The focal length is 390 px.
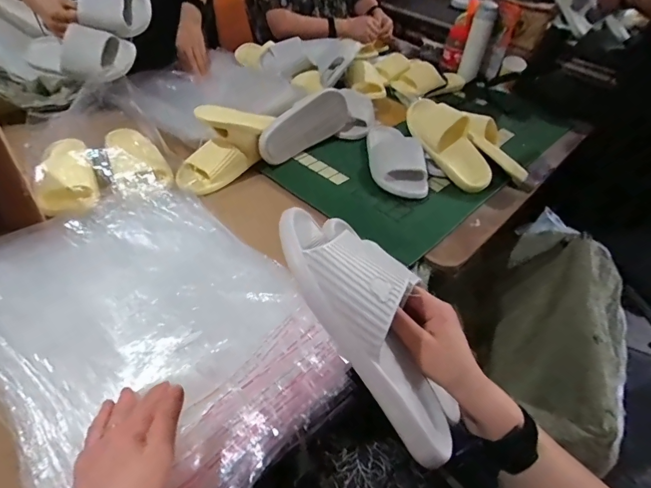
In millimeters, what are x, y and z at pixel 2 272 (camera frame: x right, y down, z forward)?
(-408, 36, 492)

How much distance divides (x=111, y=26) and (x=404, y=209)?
82.4 cm

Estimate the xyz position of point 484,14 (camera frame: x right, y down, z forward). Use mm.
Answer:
(544, -786, 1332)

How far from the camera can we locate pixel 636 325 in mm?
1054

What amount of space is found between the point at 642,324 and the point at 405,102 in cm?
93.4

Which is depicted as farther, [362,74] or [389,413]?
[362,74]

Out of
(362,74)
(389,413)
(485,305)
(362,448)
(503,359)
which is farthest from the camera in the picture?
(362,74)

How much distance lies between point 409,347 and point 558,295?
0.55 metres

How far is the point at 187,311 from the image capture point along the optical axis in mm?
516

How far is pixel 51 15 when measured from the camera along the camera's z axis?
90.5cm

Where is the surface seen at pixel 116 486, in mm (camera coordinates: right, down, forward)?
(-168, 195, 310)

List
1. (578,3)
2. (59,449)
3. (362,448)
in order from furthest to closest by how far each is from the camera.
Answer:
(578,3) > (362,448) > (59,449)

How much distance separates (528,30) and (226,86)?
103.3 centimetres

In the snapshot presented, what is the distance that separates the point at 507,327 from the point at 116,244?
84.9cm

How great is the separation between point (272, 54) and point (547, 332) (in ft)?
3.28

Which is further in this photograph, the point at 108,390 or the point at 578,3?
the point at 578,3

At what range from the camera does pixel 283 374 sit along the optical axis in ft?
1.50

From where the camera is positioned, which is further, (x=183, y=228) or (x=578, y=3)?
(x=578, y=3)

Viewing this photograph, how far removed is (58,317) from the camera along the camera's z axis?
0.48m

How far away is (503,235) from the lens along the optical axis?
40.18 inches

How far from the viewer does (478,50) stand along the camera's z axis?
139.8cm

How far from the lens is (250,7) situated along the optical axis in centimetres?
163.2

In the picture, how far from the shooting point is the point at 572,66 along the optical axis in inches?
52.03
